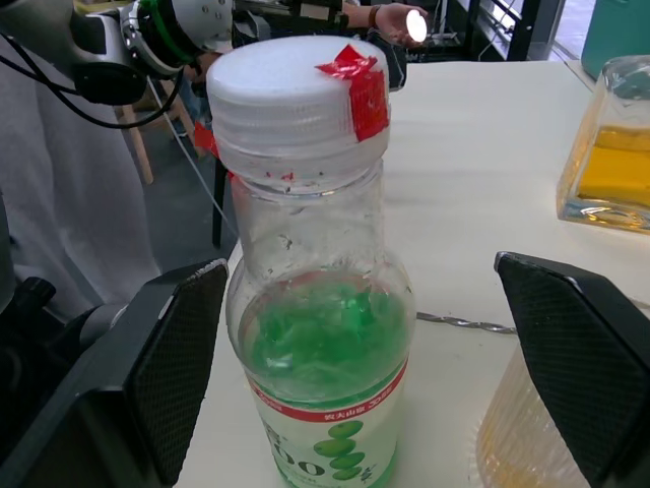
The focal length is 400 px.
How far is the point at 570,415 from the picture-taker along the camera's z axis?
73mm

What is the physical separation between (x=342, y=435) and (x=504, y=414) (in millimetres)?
76

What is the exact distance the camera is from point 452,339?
0.250m

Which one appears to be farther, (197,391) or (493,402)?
(493,402)

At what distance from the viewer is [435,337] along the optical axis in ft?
0.823

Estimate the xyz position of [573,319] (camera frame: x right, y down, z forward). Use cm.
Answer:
(4.5, 1.4, 7.1)

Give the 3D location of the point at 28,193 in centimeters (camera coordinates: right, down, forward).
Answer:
(-56.4, -8.9, 75.0)

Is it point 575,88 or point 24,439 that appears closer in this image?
point 24,439

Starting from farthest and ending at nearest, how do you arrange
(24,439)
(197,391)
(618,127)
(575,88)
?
(575,88), (618,127), (197,391), (24,439)

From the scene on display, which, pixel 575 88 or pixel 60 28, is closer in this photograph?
pixel 60 28

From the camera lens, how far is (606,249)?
30.8 cm

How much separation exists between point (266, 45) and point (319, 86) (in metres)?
0.031

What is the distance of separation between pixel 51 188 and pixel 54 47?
57.9 cm

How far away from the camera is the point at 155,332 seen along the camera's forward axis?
0.063m

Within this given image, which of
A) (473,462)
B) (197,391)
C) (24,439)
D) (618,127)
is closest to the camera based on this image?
(24,439)

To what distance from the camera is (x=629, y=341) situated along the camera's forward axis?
0.198 ft

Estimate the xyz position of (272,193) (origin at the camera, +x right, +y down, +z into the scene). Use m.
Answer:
(-0.012, -0.010, 0.088)

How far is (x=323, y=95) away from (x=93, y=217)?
3.067ft

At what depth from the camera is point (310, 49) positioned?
88 millimetres

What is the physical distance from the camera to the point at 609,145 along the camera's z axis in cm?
29.3

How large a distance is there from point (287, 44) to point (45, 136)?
2.813 feet

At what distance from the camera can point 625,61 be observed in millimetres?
285

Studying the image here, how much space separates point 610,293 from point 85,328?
0.505m
